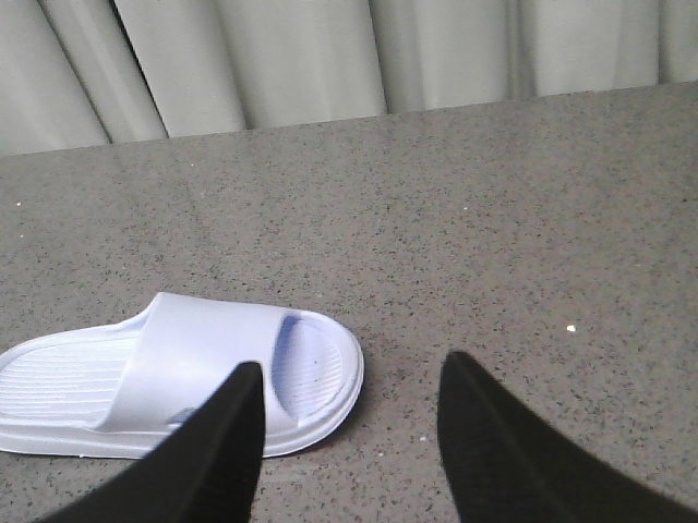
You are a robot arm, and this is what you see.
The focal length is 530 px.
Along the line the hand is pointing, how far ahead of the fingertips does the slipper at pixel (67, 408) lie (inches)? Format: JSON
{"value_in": 7}
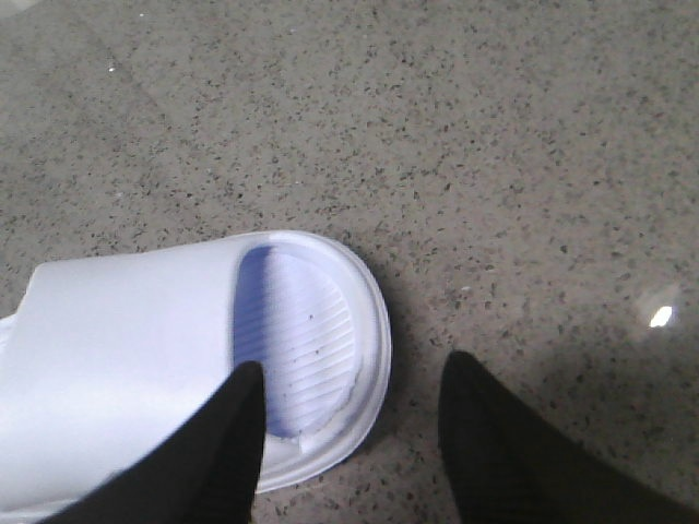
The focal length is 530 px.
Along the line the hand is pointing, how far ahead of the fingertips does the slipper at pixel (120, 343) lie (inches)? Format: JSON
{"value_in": 2}
